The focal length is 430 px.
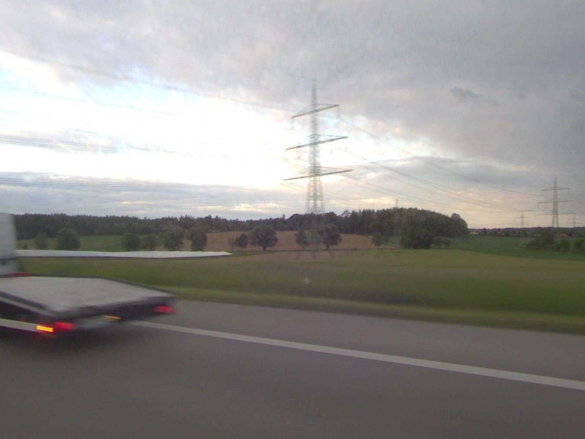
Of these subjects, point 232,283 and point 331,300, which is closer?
point 331,300

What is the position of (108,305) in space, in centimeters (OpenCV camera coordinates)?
(-239, 108, 554)

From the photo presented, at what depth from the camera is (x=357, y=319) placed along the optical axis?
845 centimetres

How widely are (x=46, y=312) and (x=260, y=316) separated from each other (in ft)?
12.9

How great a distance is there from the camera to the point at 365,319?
8.50 metres

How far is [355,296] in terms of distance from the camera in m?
11.4

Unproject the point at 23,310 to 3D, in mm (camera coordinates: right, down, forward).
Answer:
(-3768, 1225, 5969)

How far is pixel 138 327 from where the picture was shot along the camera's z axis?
5330 mm

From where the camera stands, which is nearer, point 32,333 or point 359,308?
point 32,333

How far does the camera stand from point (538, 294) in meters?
9.26

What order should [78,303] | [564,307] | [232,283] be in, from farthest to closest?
1. [232,283]
2. [564,307]
3. [78,303]

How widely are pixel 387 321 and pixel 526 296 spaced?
3.38 meters

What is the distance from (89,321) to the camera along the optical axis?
5125 millimetres

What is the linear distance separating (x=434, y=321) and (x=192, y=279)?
9.10 metres

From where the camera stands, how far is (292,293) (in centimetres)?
1233

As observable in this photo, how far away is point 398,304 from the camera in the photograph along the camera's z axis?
420 inches

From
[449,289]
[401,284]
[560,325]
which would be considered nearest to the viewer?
[560,325]

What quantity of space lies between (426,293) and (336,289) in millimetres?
2458

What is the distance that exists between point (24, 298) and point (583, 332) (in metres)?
8.60

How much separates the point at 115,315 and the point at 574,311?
882 centimetres

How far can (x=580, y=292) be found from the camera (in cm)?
925

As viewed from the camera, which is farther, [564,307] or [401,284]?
[401,284]

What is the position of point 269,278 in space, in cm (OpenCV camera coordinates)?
(-71, 176, 1328)
